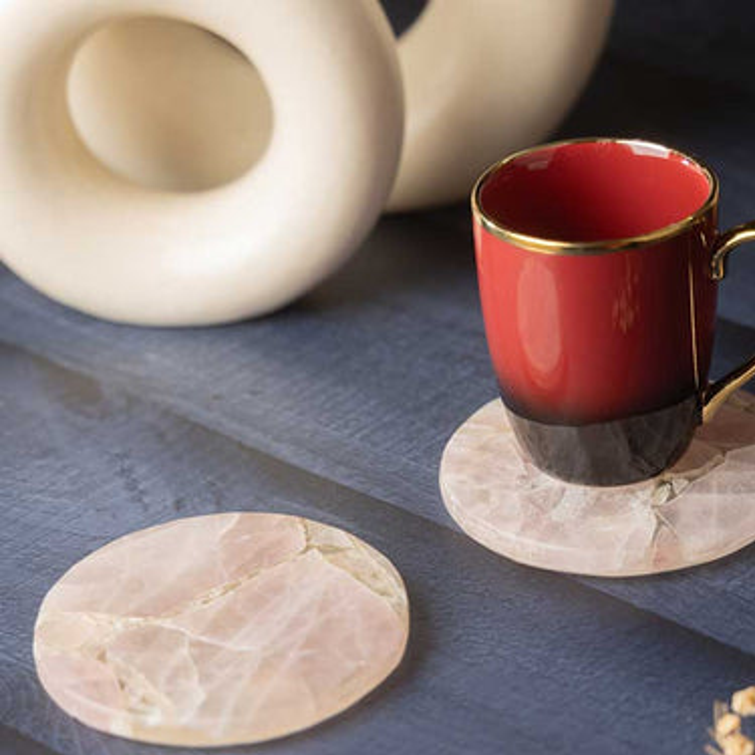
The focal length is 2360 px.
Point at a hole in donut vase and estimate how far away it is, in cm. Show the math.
Position in the image: (168, 105)
Edge pixels: (73, 65), (266, 145)
Span in pixels = sqrt((266 - 73)^2 + (145 - 65)^2) = 209 px
Actual span: about 7.2 cm
Distance = focal length * actual span / span in pixels = 2360 * 7.2 / 209 = 81.3 cm
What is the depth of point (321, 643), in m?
0.645
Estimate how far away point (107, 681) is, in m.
0.638
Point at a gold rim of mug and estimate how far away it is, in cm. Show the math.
Position in the image: (592, 242)
Edge pixels: (472, 210), (717, 198)
Span in pixels = sqrt((717 - 472)^2 + (210 - 198)^2) = 245 px
Actual span: about 6.7 cm
Distance = focal length * actual span / span in pixels = 2360 * 6.7 / 245 = 64.5 cm
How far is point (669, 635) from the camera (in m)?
0.649
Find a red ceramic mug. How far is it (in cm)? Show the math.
Position in the image: (613, 300)
Edge pixels: (600, 139), (621, 482)
Span in pixels = sqrt((621 - 600)^2 + (482 - 139)^2) = 344 px
Actual span: about 9.7 cm
Distance = focal length * actual span / span in pixels = 2360 * 9.7 / 344 = 66.5 cm
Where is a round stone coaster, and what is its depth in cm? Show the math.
Position in the image: (220, 631)
Edge pixels: (35, 651), (405, 607)
Span in pixels = sqrt((405 - 35)^2 + (651 - 607)^2) = 373 px
Actual span: about 10.3 cm
Distance = focal length * actual span / span in pixels = 2360 * 10.3 / 373 = 65.2 cm
